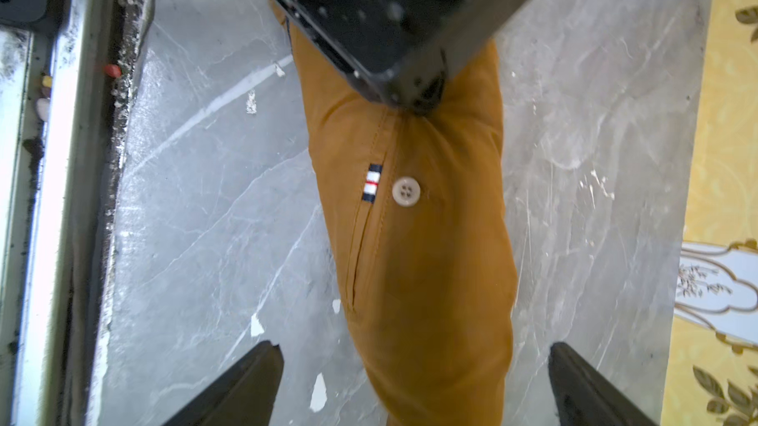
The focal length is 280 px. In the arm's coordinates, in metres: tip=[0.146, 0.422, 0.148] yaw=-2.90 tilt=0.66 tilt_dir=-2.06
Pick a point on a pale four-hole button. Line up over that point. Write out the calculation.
Pale four-hole button: at (407, 192)
Going straight down, the gripper lands at: (326, 267)
Error right in the picture ≈ 0.015 m
Error up in the picture ≈ 0.053 m
Picture right, in the arm's axes = (cos(yaw), sin(yaw)) = (cos(-2.90), sin(-2.90)) = (-0.971, -0.239)
Picture up, in the arm's axes = (-sin(yaw), cos(yaw)) = (0.239, -0.971)
Move = error right × picture right + error up × picture up = 0.015 × (-0.971, -0.239) + 0.053 × (0.239, -0.971) = (-0.002, -0.055) m
Goal = tip + move = (0.146, 0.422) + (-0.002, -0.055) = (0.144, 0.367) m
Length of the move = √((-0.002)² + (-0.055)²) = 0.055 m
Already lined up (within 0.02 m)? 0.055 ≥ 0.02, so no
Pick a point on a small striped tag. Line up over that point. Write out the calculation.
Small striped tag: at (374, 181)
Going straight down, the gripper lands at: (326, 267)
Error right in the picture ≈ 0.002 m
Error up in the picture ≈ 0.057 m
Picture right, in the arm's axes = (cos(yaw), sin(yaw)) = (cos(-2.90), sin(-2.90)) = (-0.971, -0.239)
Picture up, in the arm's axes = (-sin(yaw), cos(yaw)) = (0.239, -0.971)
Move = error right × picture right + error up × picture up = 0.002 × (-0.971, -0.239) + 0.057 × (0.239, -0.971) = (0.012, -0.056) m
Goal = tip + move = (0.146, 0.422) + (0.012, -0.056) = (0.158, 0.366) m
Length of the move = √(0.012² + (-0.056)²) = 0.057 m
Already lined up (within 0.02 m)? 0.057 ≥ 0.02, so no
